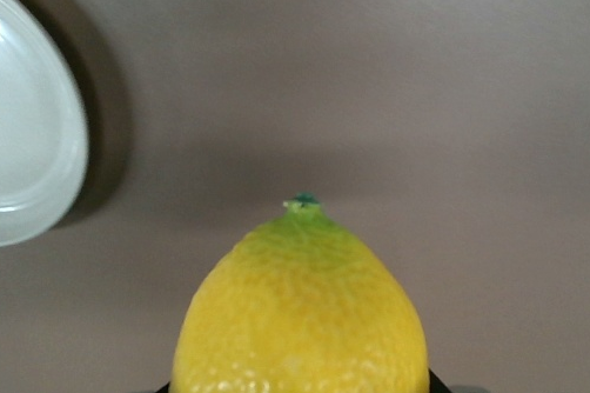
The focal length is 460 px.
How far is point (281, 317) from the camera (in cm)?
9.7
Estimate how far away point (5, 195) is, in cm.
31.6
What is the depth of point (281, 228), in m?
0.123
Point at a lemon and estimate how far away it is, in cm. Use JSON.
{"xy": [301, 362], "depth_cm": 9.2}
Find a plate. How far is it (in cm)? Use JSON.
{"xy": [25, 118], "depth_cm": 29.3}
